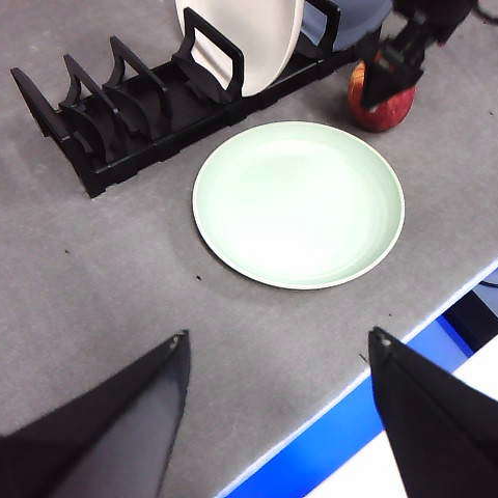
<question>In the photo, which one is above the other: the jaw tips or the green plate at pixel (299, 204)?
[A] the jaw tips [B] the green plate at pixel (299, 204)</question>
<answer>[B] the green plate at pixel (299, 204)</answer>
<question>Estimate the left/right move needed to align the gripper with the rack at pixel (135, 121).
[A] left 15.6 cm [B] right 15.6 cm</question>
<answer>[A] left 15.6 cm</answer>
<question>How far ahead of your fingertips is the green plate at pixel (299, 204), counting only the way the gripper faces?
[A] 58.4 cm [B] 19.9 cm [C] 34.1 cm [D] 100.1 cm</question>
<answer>[C] 34.1 cm</answer>
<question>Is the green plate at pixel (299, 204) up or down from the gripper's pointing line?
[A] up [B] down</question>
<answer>[B] down</answer>
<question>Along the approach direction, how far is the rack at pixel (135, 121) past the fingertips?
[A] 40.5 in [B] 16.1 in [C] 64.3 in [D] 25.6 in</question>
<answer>[B] 16.1 in</answer>
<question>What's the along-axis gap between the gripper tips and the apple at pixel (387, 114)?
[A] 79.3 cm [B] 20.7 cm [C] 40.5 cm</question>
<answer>[C] 40.5 cm</answer>
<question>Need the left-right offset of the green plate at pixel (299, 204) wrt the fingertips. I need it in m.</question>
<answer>Right 0.019 m</answer>
